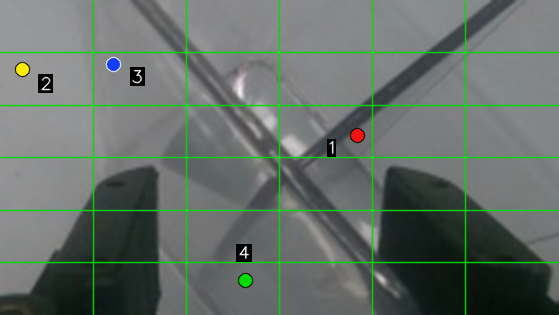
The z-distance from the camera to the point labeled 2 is 16 cm.
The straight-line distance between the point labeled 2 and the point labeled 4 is 9 cm.
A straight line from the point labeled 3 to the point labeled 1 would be 7 cm long.
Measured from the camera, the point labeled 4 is 16 cm away.
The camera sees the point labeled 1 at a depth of 18 cm.
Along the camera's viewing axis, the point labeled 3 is 17 cm out.
